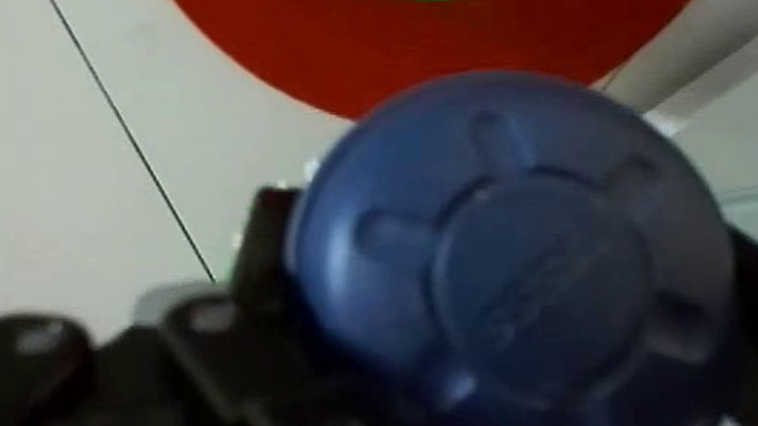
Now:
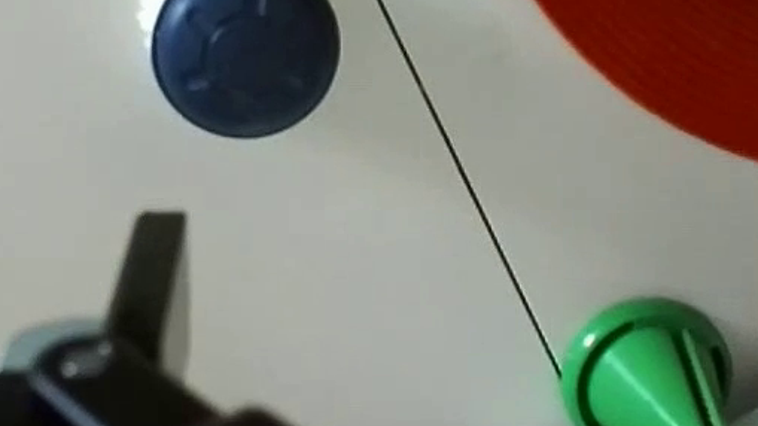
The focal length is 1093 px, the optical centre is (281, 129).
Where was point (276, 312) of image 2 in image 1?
out of view
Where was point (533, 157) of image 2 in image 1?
[187, 124]
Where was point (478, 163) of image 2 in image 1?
[145, 131]
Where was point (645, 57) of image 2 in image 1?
[263, 44]
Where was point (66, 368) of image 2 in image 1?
on the gripper
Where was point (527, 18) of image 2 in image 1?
[172, 17]
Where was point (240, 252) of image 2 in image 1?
out of view
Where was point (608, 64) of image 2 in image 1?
[236, 50]
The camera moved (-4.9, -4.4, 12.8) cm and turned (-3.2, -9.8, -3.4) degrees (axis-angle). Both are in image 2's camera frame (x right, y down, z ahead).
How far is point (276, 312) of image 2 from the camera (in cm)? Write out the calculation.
In image 1: out of view, so can't triangulate
Estimated depth ≈ 43.3 cm
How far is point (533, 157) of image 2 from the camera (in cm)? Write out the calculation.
In image 1: (187, 124)
Lens distortion: small
Corrected for the turn = (187, 124) rotated by (3.2, 9.8, 3.4) degrees = (377, 63)
Parallax in x = 377 − 533 = -156 px
Pixels from centre = 377 − 281 = 96 px
Depth = (focal length × move right − pixels from centre × move ahead) ÷ parallax = (1093 × (-4.9) − 96 × 12.8) ÷ (-156) = (-5355.7 − 1228.8) ÷ (-156) = -6584.5 ÷ (-156) = 42.2 cm
